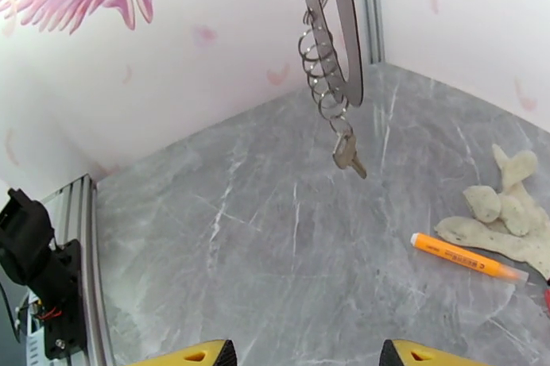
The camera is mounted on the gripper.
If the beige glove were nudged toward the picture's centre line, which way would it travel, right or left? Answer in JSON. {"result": "left"}
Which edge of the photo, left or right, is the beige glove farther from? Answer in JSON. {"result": "left"}
